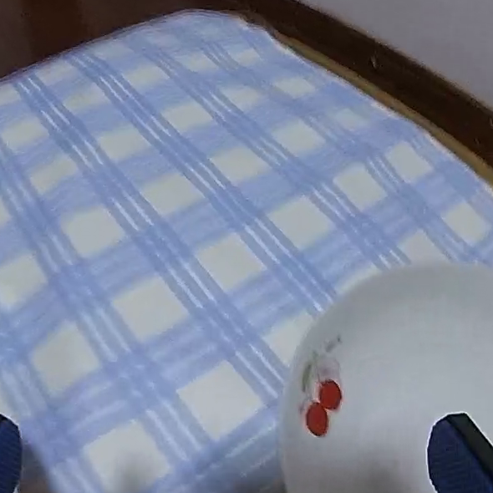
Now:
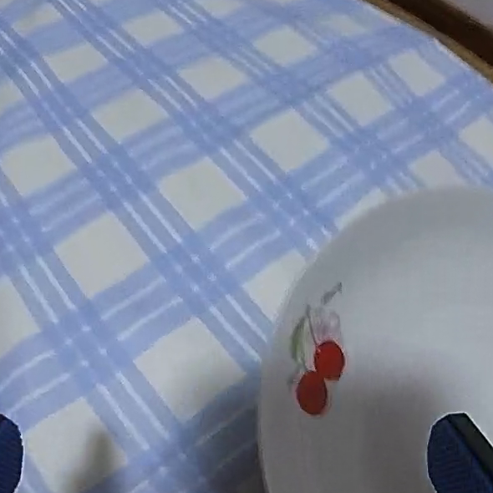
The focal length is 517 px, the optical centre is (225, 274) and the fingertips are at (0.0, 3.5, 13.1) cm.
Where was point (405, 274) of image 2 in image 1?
[392, 331]
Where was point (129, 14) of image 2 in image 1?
[167, 102]
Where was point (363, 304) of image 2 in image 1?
[358, 352]
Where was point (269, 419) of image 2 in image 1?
[286, 439]
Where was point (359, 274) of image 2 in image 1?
[355, 329]
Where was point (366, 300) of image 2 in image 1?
[360, 349]
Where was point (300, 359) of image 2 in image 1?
[308, 393]
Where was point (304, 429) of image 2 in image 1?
[312, 447]
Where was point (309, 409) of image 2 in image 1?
[315, 431]
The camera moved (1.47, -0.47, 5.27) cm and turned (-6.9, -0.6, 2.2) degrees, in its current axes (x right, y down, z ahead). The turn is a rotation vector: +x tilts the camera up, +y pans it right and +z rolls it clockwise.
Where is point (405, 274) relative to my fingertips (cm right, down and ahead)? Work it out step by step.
Same point in image 1: (392, 331)
Lens distortion: too large to triangulate
Estimated depth ≈ 19.5 cm
Right of the camera ≈ 7.1 cm
Down from the camera ≈ 0.0 cm
Offset = (right, down, depth) - fingertips = (7.1, 0.0, 19.5) - (0.0, 3.5, 13.1) = (7.1, -3.5, 6.4) cm
Between the fingers? no
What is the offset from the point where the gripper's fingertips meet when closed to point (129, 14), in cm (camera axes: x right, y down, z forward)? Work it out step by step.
Same point in image 1: (167, 102)
Lens distortion: too large to triangulate
Estimated depth ≈ 27.9 cm
Right of the camera ≈ -5.8 cm
Down from the camera ≈ -15.6 cm
Offset = (right, down, depth) - fingertips = (-5.8, -15.6, 27.9) - (0.0, 3.5, 13.1) = (-5.8, -19.1, 14.8) cm
Between the fingers? no
